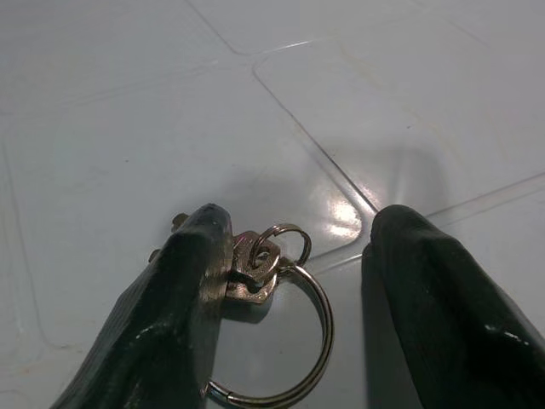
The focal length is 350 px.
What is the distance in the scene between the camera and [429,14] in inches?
7.92

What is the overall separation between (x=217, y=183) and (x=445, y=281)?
3.35 inches

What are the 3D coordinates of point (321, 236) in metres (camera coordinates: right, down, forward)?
(0.016, 0.012, 0.114)

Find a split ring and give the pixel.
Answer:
(318,344)

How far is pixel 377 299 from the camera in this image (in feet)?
0.329

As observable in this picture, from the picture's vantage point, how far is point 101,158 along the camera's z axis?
0.439 feet

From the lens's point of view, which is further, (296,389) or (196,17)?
(196,17)

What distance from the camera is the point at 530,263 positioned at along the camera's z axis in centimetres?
11.0

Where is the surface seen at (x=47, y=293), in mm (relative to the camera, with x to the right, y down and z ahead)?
(-65, 27, 101)

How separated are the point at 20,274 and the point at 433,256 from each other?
115mm

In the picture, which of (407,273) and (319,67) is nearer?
(407,273)

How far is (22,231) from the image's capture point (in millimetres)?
114

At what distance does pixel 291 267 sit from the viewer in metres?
0.104

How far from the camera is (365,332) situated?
3.70 inches

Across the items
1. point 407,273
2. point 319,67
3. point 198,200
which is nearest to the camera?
point 407,273

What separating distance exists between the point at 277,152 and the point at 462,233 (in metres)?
0.073

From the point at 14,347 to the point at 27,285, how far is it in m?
0.018

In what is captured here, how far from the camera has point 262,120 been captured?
150 mm
